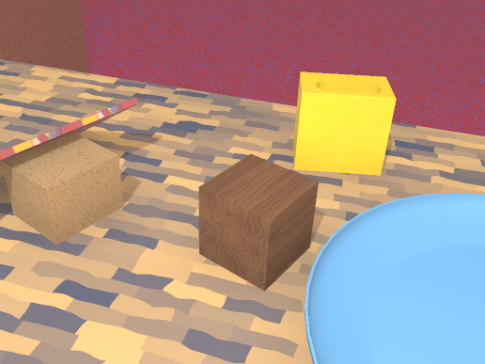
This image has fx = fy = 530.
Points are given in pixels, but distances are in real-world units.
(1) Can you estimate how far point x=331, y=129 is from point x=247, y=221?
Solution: 151 mm
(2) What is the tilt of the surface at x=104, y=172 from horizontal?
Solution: 90 deg
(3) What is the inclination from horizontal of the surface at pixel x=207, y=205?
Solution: 90 deg
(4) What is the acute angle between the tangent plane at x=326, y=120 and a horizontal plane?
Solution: 90 deg
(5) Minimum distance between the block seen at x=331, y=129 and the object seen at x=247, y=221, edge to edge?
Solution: 80 mm
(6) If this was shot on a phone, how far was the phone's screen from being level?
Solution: 57 deg
